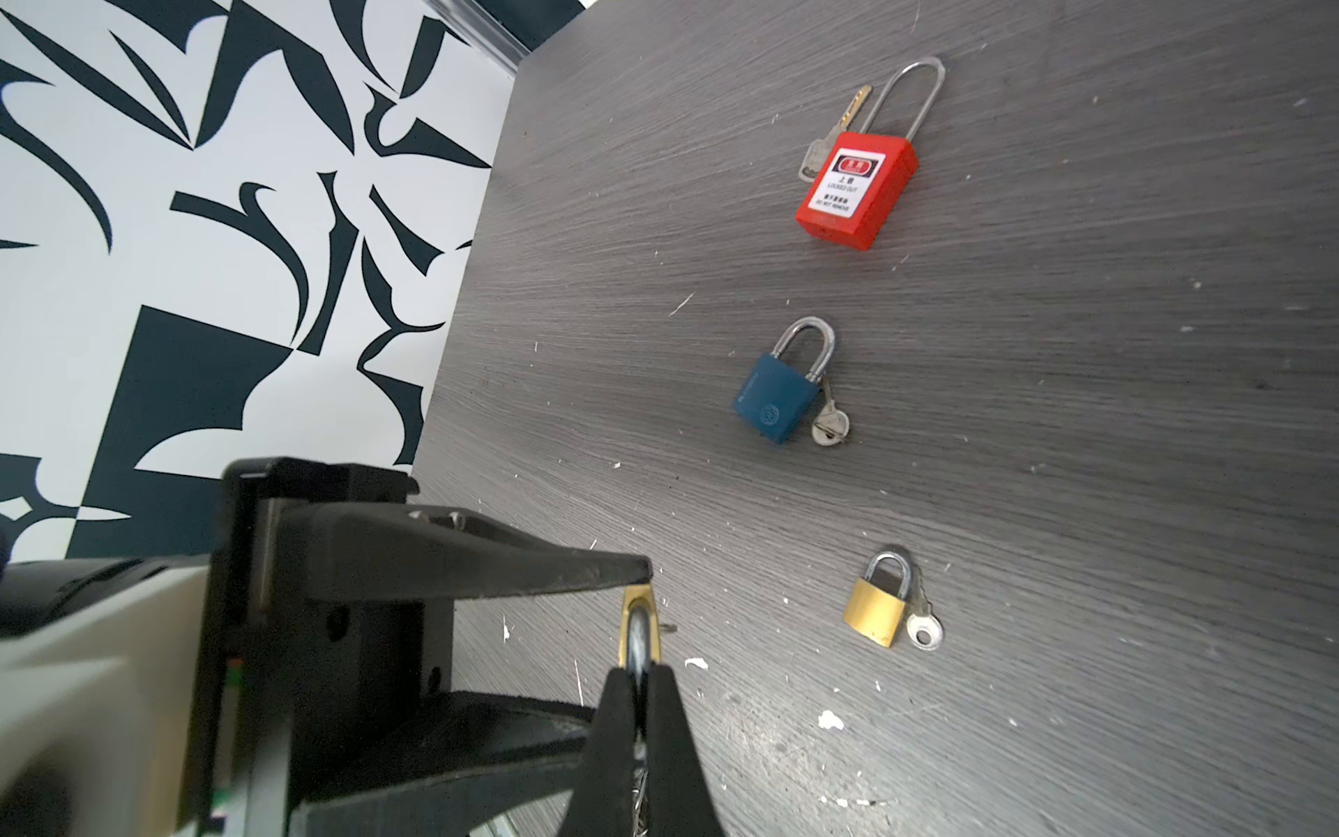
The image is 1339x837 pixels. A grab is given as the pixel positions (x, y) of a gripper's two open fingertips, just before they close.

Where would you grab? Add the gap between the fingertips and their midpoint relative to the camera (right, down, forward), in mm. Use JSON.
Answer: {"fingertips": [[840, 566], [938, 622]], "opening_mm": 42, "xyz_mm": [106, 68, 201]}

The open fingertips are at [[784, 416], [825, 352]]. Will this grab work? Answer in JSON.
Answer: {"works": false, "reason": "too_narrow"}

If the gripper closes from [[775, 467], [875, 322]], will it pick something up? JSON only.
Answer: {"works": false, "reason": "slips"}

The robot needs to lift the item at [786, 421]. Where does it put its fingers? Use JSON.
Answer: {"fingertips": [[757, 352], [837, 407]]}

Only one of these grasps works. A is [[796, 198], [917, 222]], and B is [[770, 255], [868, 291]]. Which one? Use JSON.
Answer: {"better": "A", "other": "misses"}

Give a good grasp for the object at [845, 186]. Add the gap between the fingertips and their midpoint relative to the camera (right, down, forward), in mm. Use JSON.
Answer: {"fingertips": [[803, 185], [927, 206]], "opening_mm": 74, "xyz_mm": [115, -113, 246]}

